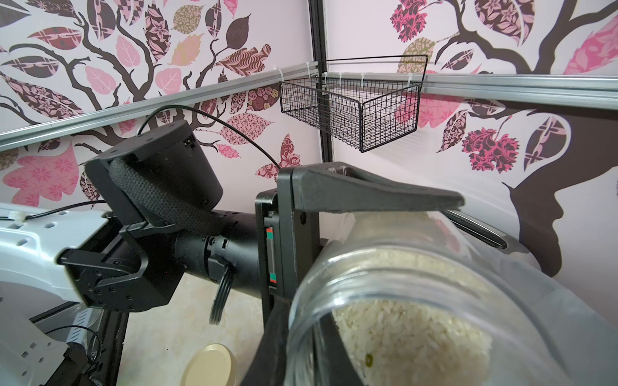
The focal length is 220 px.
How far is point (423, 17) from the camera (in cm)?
41.0
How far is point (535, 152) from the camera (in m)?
0.34
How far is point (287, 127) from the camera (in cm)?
73.6
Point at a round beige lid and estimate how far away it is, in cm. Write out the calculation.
Position in the image: (211, 367)
Endpoints: (187, 364), (235, 364)
Span in the image = 235 - 187 = 48 px
True span ≈ 7.9 cm
Distance from the camera = focal length · true span / span in the image = 220 · 7.9 / 48 = 36.2 cm
